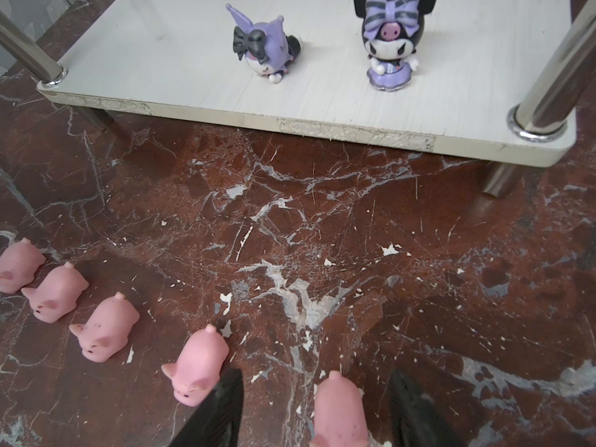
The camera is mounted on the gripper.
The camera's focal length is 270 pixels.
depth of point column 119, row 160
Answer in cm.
about 34.3 centimetres
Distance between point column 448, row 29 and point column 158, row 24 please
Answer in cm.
about 31.0 centimetres
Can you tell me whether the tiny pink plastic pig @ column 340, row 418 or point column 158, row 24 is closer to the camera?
the tiny pink plastic pig @ column 340, row 418
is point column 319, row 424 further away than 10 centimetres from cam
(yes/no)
yes
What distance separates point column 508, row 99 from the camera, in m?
about 0.174 metres
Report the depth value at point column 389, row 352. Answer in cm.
about 18.7 centimetres
